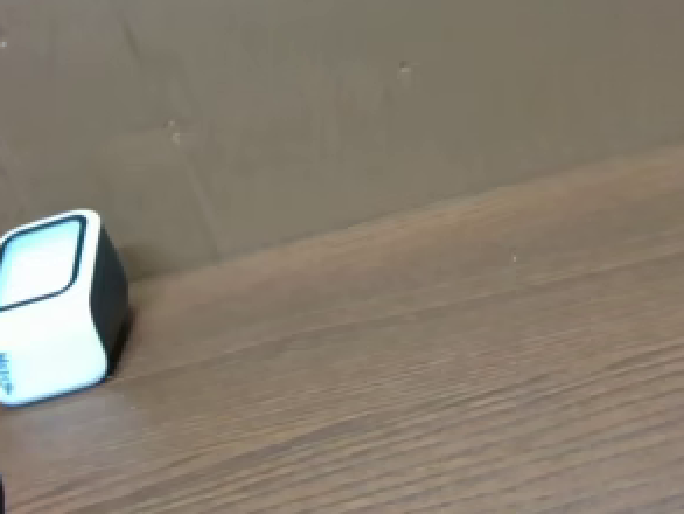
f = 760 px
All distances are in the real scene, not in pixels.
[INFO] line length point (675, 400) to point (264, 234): 389 millimeters
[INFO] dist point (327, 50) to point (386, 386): 283 millimeters
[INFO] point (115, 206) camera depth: 654 millimeters
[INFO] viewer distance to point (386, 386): 432 millimeters
